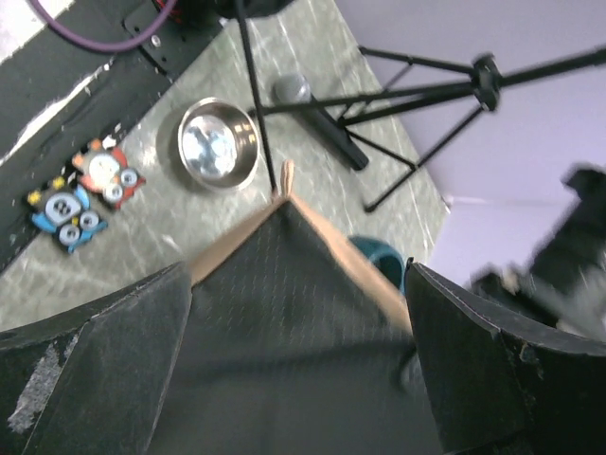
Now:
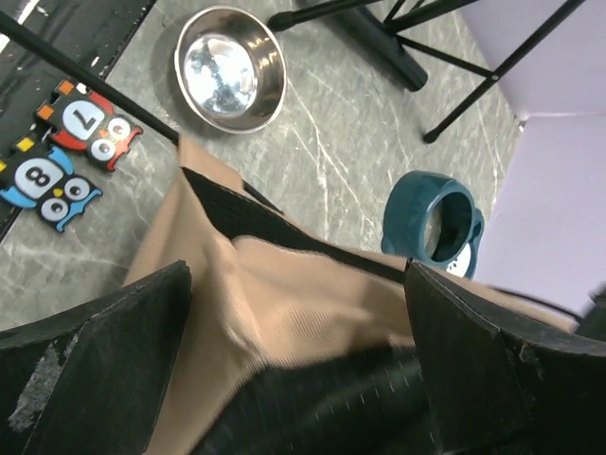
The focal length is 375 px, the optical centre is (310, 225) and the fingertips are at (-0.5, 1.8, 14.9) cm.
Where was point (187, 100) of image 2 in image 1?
[183, 161]
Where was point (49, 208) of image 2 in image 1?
[65, 232]
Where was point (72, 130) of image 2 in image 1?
[94, 175]
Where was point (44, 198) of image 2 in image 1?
[63, 225]
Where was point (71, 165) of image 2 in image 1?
[88, 201]
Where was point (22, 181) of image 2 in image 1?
[50, 209]
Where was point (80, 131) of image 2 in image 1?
[100, 177]
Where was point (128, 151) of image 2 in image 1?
[132, 195]
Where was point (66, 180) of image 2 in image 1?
[82, 213]
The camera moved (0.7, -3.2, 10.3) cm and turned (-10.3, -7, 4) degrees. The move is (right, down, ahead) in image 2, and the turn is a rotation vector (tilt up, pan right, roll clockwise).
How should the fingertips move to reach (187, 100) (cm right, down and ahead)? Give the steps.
Match in image 1: (183, 161)
Lens distortion: small
Corrected for the turn = (183, 161) rotated by (10.3, 7, -4) degrees = (221, 100)
Parallax in x = 221 - 187 = 34 px
Pixels from centre = 221 - 310 = -89 px
Depth = (focal length * move right - pixels from centre * move ahead) / parallax = (375 * 0.7 - (-89) * 10.3) / 34 = (262.5 - (-916.7)) / 34 = 1179.2 / 34 = 34.7 cm
Right of the camera ≈ -11.5 cm
Down from the camera ≈ -11.7 cm
Offset = (right, down, depth) - fingertips = (-11.5, -11.7, 34.7) - (-0.5, 1.8, 14.9) = (-11.0, -13.5, 19.8) cm
If I closed now, would that point be between the fingertips? no
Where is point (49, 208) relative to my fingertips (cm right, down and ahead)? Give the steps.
Match in image 1: (65, 232)
Lens distortion: small
Corrected for the turn = (65, 232) rotated by (10.3, 7, -4) degrees = (123, 181)
Parallax in x = 123 - 49 = 74 px
Pixels from centre = 123 - 310 = -187 px
Depth = (focal length * move right - pixels from centre * move ahead) / parallax = (375 * 0.7 - (-187) * 10.3) / 74 = (262.5 - (-1926.1)) / 74 = 2188.6 / 74 = 29.6 cm
Right of the camera ≈ -20.9 cm
Down from the camera ≈ -1.4 cm
Offset = (right, down, depth) - fingertips = (-20.9, -1.4, 29.6) - (-0.5, 1.8, 14.9) = (-20.4, -3.2, 14.7) cm
If I closed now, would that point be between the fingertips? no
